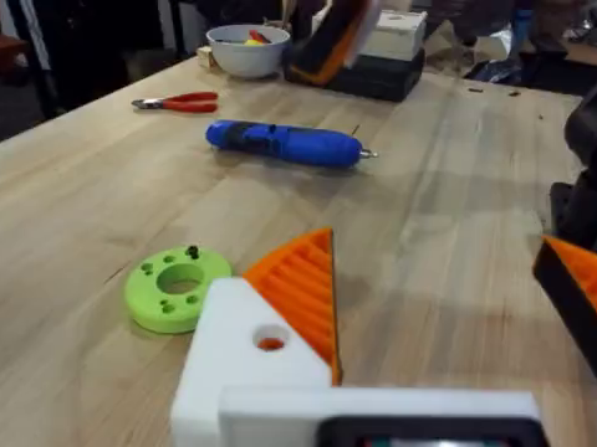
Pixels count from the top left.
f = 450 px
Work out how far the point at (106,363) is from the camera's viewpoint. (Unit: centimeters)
34.3 cm
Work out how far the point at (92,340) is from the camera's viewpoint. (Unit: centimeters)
36.1 cm
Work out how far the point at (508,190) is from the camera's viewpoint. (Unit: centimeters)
54.9 cm
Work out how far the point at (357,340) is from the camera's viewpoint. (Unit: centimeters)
35.9 cm
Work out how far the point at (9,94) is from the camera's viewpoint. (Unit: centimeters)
313.7 cm
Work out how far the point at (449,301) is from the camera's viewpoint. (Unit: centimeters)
39.3 cm
